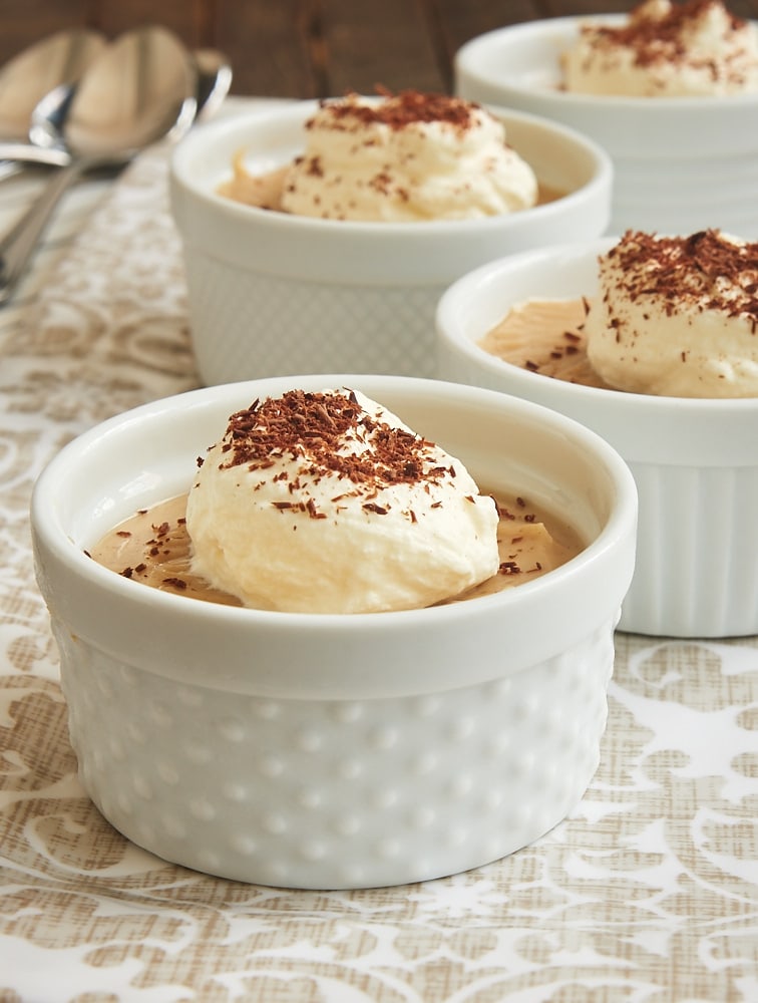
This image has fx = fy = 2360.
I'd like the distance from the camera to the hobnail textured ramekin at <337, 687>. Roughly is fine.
341mm
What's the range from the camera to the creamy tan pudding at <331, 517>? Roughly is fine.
361mm
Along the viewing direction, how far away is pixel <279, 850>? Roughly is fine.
354mm
